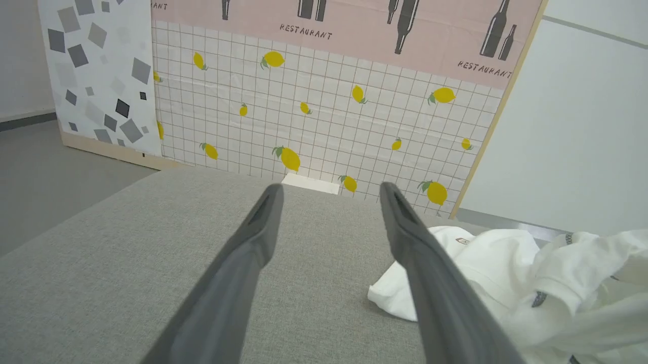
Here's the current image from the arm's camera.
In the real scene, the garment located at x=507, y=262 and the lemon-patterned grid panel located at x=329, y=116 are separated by 744 millimetres, point to point.
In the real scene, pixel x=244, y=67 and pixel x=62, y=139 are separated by 1119 millimetres, point to point.
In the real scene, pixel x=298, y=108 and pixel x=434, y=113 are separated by 484 millimetres, point to point.
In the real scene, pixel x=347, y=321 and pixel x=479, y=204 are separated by 1172 millimetres, point to point.
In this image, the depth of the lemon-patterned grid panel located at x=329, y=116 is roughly 930 millimetres.
